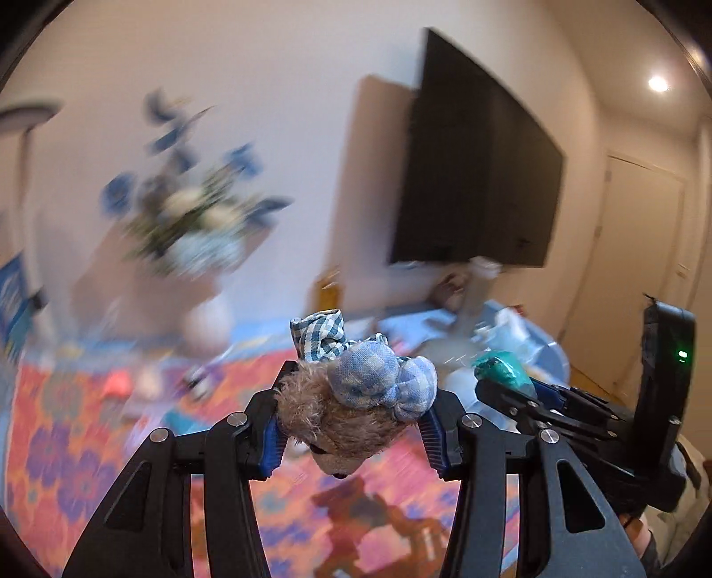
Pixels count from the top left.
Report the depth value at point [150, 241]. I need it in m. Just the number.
0.33
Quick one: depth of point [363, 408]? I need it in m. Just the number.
0.09
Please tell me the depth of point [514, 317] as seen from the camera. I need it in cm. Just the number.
60
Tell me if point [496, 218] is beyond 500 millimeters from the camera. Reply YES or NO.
YES
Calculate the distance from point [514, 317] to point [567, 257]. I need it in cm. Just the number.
156
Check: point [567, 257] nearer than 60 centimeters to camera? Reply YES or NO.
NO
